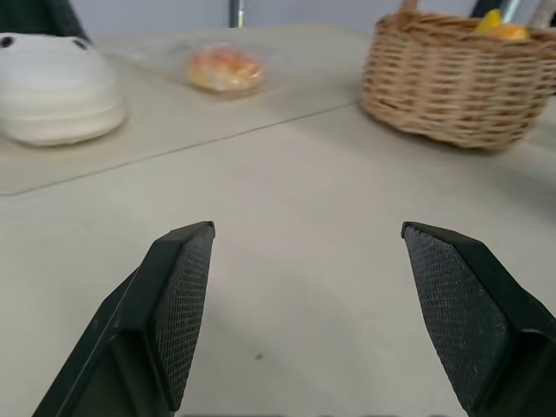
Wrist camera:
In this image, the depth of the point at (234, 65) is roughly 403mm.
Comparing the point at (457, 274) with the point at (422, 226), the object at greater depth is the point at (422, 226).
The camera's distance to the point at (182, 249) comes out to 75mm.
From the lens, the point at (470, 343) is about 69mm away.
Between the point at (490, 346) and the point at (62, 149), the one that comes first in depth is the point at (490, 346).
